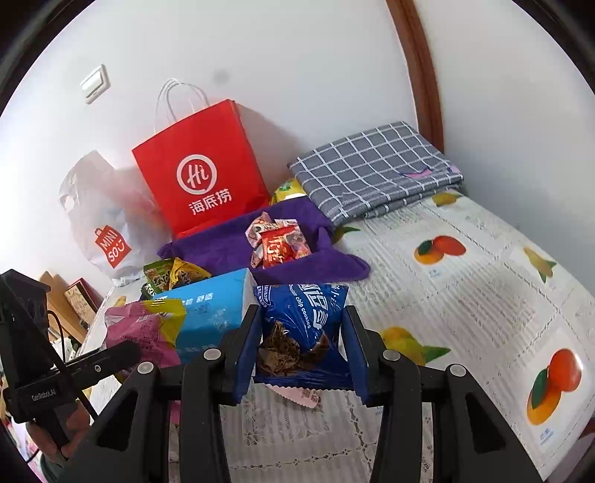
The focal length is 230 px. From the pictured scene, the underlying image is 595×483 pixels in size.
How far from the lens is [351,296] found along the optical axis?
0.262m

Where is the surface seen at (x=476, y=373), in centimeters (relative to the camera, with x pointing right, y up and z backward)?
(15.4, -10.7, -13.6)

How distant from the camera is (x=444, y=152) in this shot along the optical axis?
1.663 ft

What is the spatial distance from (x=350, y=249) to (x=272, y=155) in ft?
1.058

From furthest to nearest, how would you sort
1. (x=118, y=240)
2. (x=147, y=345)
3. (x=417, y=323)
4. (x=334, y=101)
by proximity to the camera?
(x=334, y=101), (x=118, y=240), (x=417, y=323), (x=147, y=345)

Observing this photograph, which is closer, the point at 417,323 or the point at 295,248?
the point at 417,323

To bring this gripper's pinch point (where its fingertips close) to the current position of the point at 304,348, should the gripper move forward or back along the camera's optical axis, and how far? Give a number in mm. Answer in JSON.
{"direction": "back", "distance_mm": 28}

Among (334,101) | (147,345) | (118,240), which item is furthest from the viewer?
(334,101)

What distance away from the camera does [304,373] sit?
9.6 centimetres

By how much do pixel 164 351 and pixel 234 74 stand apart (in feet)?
1.747

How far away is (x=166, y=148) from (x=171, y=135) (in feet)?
0.088

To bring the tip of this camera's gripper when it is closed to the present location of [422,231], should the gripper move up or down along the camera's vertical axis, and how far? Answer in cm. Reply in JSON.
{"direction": "up", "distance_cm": 7.0}

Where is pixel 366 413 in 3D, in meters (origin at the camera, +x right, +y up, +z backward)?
(0.053, -0.132, -0.149)

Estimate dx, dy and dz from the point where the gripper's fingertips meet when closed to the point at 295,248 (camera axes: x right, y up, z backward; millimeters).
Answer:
(-11, 43, -197)

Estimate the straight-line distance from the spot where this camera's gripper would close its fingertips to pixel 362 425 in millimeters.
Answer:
114

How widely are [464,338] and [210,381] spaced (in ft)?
0.718

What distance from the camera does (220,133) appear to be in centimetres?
36.7

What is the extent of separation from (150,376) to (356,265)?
0.254 m

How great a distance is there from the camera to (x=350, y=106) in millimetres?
471

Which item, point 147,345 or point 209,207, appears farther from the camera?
point 209,207

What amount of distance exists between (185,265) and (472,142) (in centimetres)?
66.4

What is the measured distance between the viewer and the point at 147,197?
0.464m

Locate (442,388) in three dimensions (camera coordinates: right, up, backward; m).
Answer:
(0.050, -0.048, -0.060)

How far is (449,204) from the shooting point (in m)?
0.353

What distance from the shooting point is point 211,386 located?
61mm

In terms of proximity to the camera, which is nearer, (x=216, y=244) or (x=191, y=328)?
(x=191, y=328)

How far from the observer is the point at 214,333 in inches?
8.06
